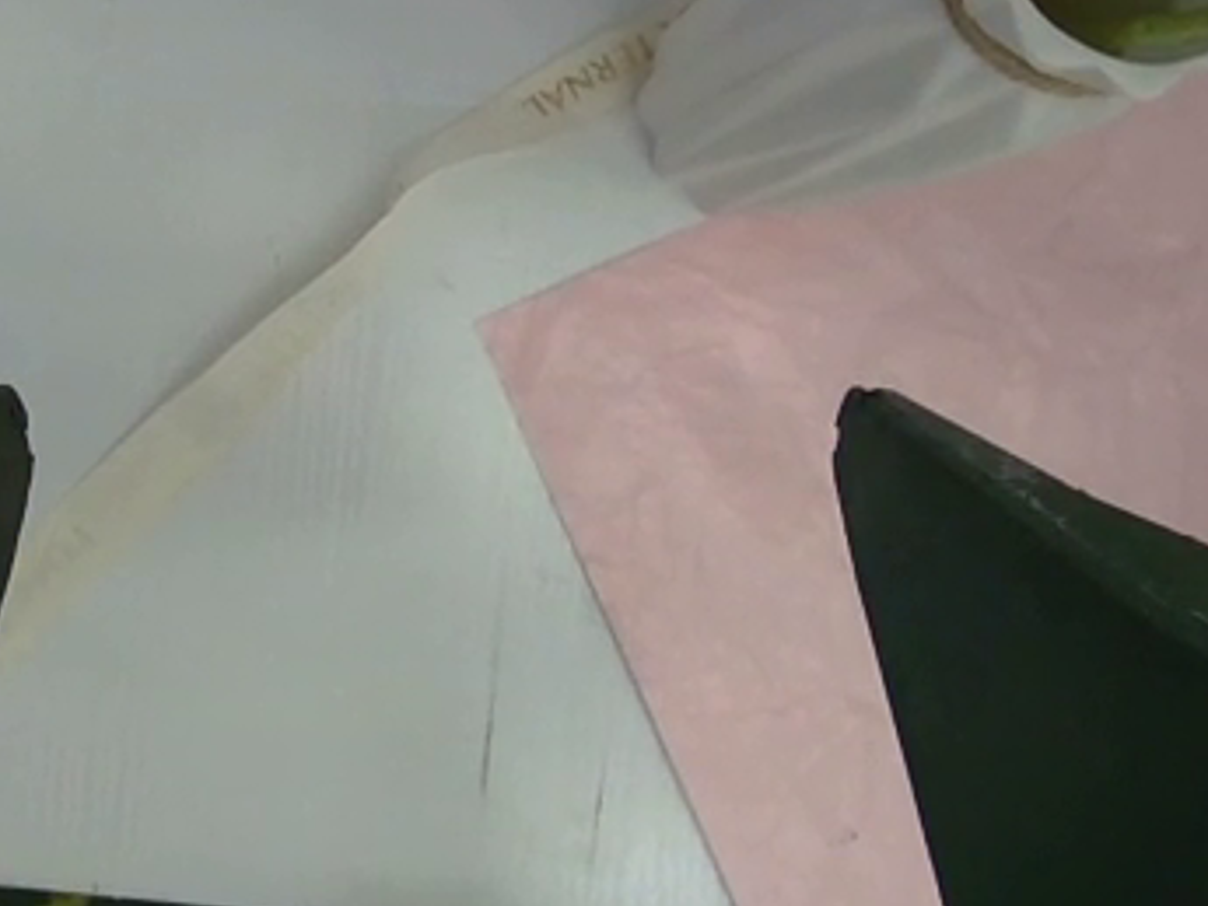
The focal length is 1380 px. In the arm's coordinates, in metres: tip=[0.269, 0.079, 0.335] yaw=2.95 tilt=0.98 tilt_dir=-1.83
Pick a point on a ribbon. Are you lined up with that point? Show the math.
Ribbon: pixel (369, 246)
Where the gripper would land if lowered vertically: (348, 402)
Error right in the picture ≈ 0.007 m
Error up in the picture ≈ 0.052 m
Picture right, in the arm's axes = (cos(yaw), sin(yaw)) = (cos(2.95), sin(2.95)) = (-0.982, 0.190)
Picture up, in the arm's axes = (-sin(yaw), cos(yaw)) = (-0.190, -0.982)
Move = error right × picture right + error up × picture up = 0.007 × (-0.982, 0.190) + 0.052 × (-0.190, -0.982) = (-0.017, -0.050) m
Target = tip + move = (0.269, 0.079) + (-0.017, -0.050) = (0.252, 0.029) m
Length of the move = √((-0.017)² + (-0.050)²) = 0.053 m
Lined up (within 0.02 m)? 0.053 ≥ 0.02, so no
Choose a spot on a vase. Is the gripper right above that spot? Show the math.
Vase: pixel (856, 29)
Where the gripper would land if lowered vertically: (348, 402)
Error right in the picture ≈ 0.105 m
Error up in the picture ≈ 0.080 m
Picture right, in the arm's axes = (cos(yaw), sin(yaw)) = (cos(2.95), sin(2.95)) = (-0.982, 0.190)
Picture up, in the arm's axes = (-sin(yaw), cos(yaw)) = (-0.190, -0.982)
Move = error right × picture right + error up × picture up = 0.105 × (-0.982, 0.190) + 0.080 × (-0.190, -0.982) = (-0.118, -0.059) m
Target = tip + move = (0.269, 0.079) + (-0.118, -0.059) = (0.151, 0.020) m
Length of the move = √((-0.118)² + (-0.059)²) = 0.132 m
Lined up (within 0.02 m)? 0.132 ≥ 0.02, so no
